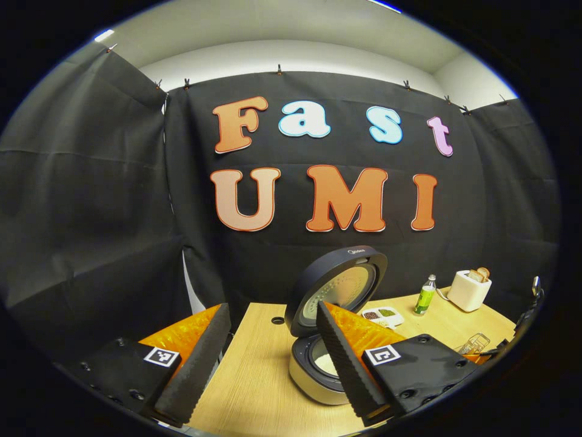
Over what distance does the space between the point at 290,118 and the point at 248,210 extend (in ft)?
1.757

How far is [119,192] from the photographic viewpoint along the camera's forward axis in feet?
1.612

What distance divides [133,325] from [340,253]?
77.1 centimetres

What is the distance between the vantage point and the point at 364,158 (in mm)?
804

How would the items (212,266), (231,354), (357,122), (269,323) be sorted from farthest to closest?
(212,266) > (357,122) > (269,323) > (231,354)

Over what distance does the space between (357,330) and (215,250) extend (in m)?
0.980

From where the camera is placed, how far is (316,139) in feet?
2.643

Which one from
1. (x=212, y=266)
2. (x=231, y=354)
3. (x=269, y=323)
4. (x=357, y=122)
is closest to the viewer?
(x=231, y=354)

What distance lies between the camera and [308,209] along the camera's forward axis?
0.836 m

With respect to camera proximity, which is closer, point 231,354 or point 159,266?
point 231,354

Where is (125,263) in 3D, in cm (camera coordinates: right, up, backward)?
(-57.5, -17.9, -47.8)

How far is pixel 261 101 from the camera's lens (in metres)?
0.785

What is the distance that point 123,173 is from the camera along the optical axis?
50.9 centimetres

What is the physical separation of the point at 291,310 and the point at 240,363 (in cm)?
34.5

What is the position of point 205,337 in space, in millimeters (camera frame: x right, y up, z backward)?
(-48, -81, -86)

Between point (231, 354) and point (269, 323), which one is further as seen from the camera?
point (269, 323)

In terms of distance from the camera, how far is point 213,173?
33.22 inches

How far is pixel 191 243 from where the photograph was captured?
2.989 feet

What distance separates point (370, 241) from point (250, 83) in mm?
1085

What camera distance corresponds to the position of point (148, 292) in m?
0.572

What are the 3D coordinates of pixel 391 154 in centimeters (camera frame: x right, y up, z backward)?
(48.9, 34.5, -79.7)

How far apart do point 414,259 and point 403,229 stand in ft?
0.670

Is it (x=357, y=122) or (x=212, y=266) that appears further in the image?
(x=212, y=266)
